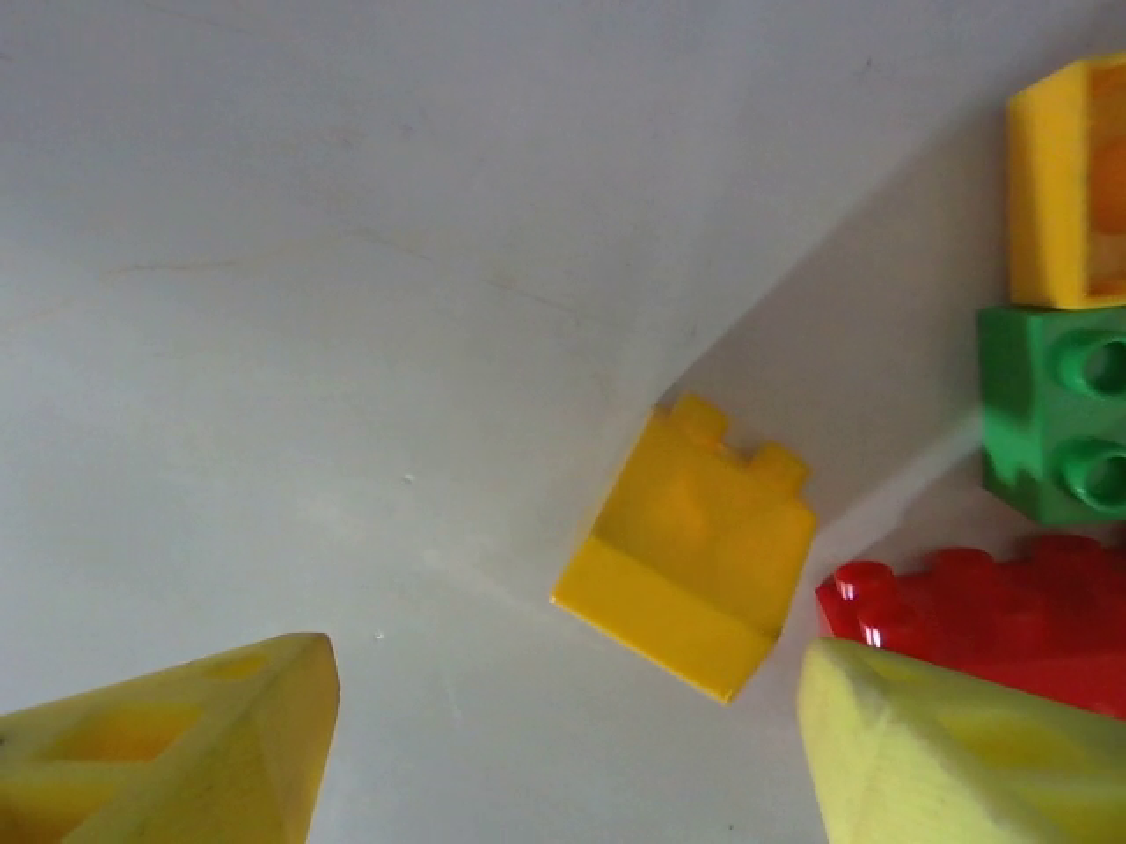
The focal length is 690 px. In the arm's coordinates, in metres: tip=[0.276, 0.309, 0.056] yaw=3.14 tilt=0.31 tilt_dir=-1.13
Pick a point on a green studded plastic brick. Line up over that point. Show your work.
Green studded plastic brick: at (1052, 364)
Where the gripper would land: (578, 634)
Error right in the image ≈ 0.066 m
Error up in the image ≈ 0.040 m
Image right, in the arm's axes = (cos(yaw), sin(yaw)) = (cos(3.14), sin(3.14)) = (-1.000, 0.002)
Image up, in the arm's axes = (-sin(yaw), cos(yaw)) = (-0.002, -1.000)
Move = error right · image right + error up · image up = 0.066 · (-1.000, 0.002) + 0.040 · (-0.002, -1.000) = (-0.066, -0.040) m
Goal = tip + move = (0.276, 0.309) + (-0.066, -0.040) = (0.210, 0.269) m
Length of the move = √((-0.066)² + (-0.040)²) = 0.077 m
Lined up already (within 0.02 m)? 0.077 ≥ 0.02, so no
